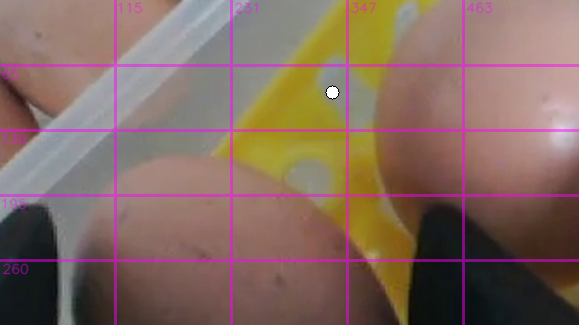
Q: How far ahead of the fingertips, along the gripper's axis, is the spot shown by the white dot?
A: Around 5.7 cm
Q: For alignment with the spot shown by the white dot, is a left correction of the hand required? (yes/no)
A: No
